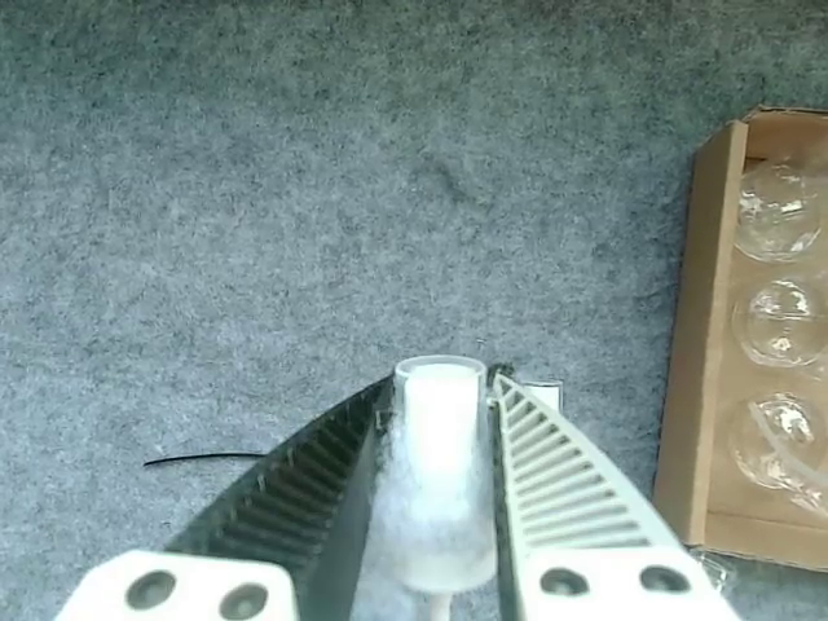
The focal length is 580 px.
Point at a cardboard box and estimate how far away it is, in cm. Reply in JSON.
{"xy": [705, 337], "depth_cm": 20.7}
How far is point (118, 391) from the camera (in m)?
0.268
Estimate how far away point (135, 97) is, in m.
0.264
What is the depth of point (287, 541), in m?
0.089
